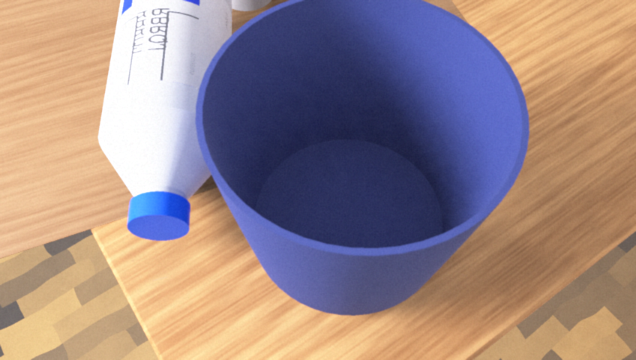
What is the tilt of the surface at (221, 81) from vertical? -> about 5°
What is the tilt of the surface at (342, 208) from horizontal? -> about 0°
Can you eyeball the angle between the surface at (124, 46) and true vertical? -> about 57°
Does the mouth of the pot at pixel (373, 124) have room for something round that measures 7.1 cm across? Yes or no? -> yes
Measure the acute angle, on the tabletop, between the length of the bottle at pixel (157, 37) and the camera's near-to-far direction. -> about 4°
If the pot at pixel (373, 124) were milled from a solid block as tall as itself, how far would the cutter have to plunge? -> about 10.4 cm
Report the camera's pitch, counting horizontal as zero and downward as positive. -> about 60°
